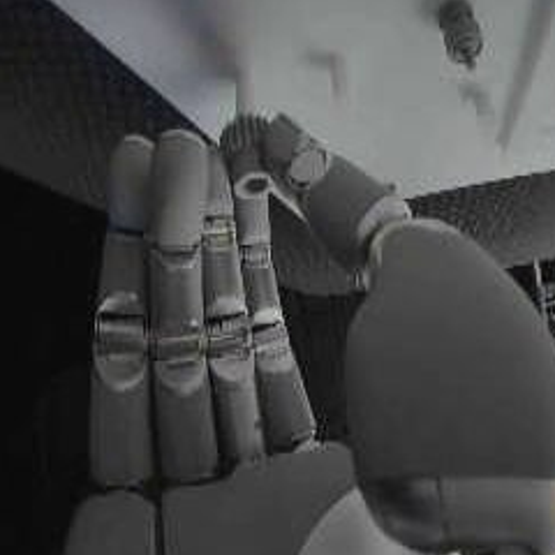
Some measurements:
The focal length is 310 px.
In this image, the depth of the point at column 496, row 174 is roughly 19.5 centimetres.
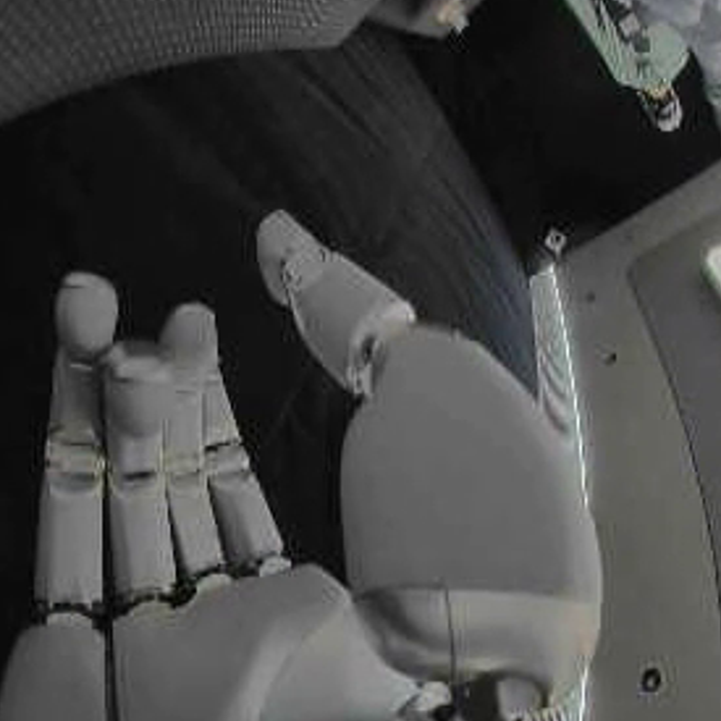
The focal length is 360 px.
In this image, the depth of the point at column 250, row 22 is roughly 33.2 centimetres.
